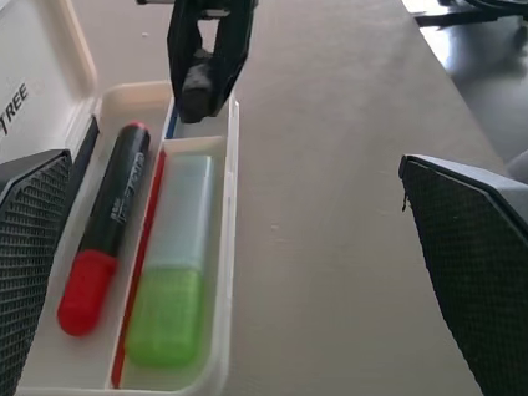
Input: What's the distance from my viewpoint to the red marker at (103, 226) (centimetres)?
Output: 22.4
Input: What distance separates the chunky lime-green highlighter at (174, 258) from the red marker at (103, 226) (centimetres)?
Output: 3.9
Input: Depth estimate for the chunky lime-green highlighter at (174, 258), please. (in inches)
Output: 8.1
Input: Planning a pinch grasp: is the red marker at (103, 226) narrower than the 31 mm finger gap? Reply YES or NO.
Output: YES.
